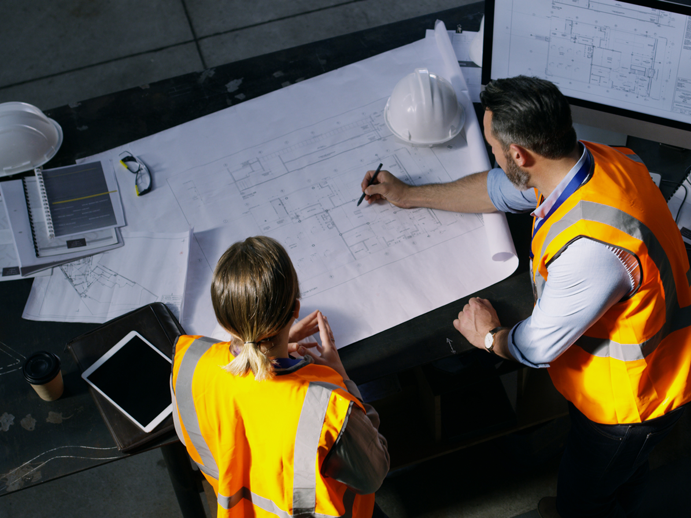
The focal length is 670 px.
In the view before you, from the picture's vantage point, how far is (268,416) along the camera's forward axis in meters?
1.36

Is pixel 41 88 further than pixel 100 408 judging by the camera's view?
Yes

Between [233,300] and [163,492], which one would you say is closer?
[233,300]

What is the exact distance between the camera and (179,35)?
4.05 metres

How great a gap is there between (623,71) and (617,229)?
0.72 metres

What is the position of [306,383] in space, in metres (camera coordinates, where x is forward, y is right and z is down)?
(1.38, -0.08, 0.25)

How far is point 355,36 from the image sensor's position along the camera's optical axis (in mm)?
2465

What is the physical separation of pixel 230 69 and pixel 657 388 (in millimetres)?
1729

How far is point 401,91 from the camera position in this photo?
2.13 m

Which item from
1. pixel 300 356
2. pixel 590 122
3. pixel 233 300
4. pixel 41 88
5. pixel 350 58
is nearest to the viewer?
pixel 233 300

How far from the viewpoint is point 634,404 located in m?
1.64

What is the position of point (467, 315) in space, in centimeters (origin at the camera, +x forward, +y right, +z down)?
(180, 33, 15)

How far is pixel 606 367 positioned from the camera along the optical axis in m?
1.63

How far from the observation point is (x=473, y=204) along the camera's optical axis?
1.97 meters

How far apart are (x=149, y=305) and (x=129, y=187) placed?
0.48 metres

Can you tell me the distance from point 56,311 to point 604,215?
148 centimetres

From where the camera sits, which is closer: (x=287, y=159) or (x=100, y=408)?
(x=100, y=408)

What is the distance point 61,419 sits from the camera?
177 centimetres

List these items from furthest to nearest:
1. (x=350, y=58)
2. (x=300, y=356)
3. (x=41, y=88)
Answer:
1. (x=41, y=88)
2. (x=350, y=58)
3. (x=300, y=356)

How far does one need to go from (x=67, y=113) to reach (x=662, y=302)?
196cm

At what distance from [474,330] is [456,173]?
579 mm

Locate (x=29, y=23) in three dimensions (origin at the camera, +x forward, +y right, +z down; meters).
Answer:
(4.16, -1.90, -1.42)

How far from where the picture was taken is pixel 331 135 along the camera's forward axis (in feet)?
7.31
